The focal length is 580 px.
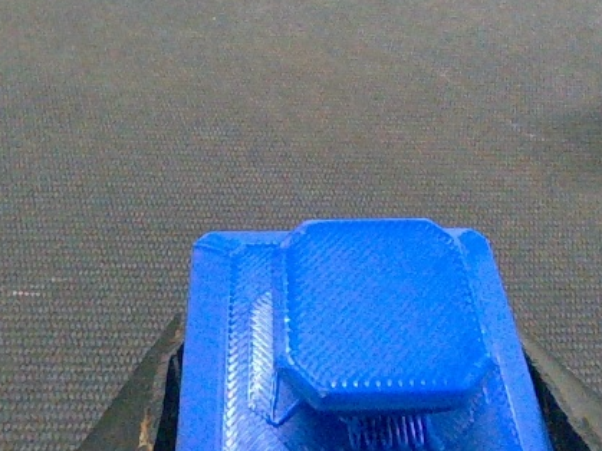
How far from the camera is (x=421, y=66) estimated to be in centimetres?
24.4

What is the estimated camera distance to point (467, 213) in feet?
0.632

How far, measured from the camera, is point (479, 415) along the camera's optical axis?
2.85 inches

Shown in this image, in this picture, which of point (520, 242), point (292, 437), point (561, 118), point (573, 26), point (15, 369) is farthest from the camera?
point (573, 26)

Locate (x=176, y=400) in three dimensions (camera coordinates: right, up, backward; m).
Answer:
(-0.017, -0.023, -0.077)

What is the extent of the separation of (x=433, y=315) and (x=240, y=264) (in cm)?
2.7

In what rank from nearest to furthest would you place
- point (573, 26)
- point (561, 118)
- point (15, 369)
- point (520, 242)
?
point (15, 369) < point (520, 242) < point (561, 118) < point (573, 26)

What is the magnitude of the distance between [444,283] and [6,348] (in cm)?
12.4

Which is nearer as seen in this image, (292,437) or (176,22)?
(292,437)

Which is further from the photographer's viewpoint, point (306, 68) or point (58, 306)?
point (306, 68)

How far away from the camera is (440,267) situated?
77mm

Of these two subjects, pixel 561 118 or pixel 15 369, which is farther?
pixel 561 118

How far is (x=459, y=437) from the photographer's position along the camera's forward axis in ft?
0.229

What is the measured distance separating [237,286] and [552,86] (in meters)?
0.209

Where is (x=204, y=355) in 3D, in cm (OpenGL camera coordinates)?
(-1.2, -1.6, -7.3)

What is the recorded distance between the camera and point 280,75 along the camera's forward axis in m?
0.233

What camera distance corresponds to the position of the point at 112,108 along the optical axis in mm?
212

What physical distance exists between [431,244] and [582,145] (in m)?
0.168

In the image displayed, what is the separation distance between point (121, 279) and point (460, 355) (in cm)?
12.1

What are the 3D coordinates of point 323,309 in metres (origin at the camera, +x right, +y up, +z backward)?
(0.003, -0.010, -0.071)

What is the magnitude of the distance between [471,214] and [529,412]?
12.2 centimetres

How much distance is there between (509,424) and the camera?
7.4cm

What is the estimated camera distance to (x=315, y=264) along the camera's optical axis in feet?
0.247
